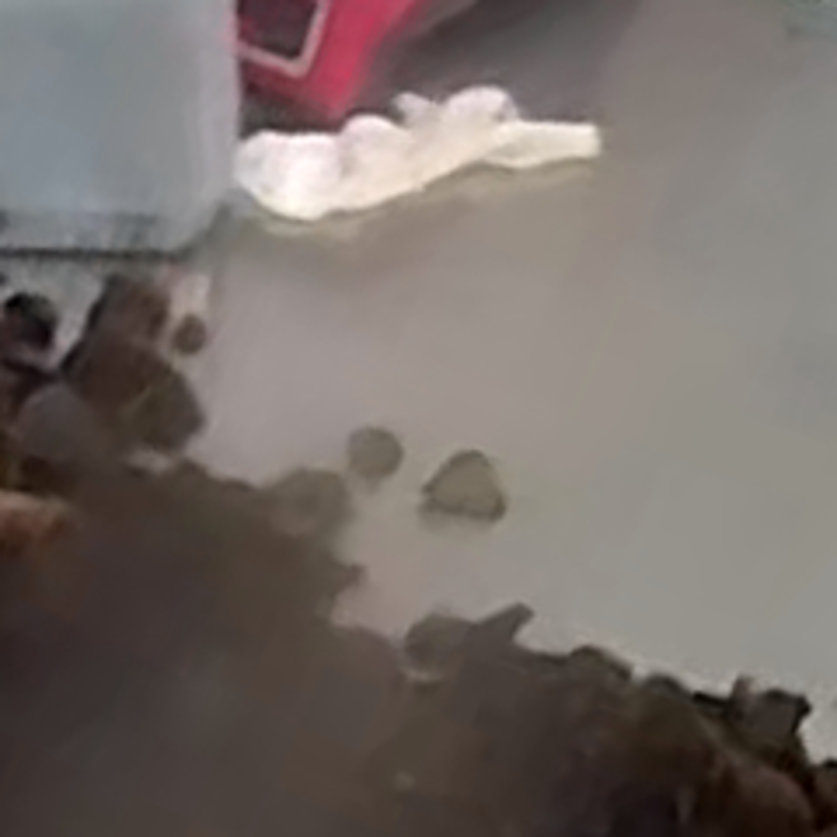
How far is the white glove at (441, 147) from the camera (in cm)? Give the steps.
Opposite edges: (251, 204), (594, 126)
Real span ~ 18.0 cm
Span in pixels = sqrt((594 - 251)**2 + (204 - 126)**2) = 352 px
Focal length ~ 2420 px
Depth = focal length * real span / span in pixels = 2420 * 18.0 / 352 = 123.8 cm
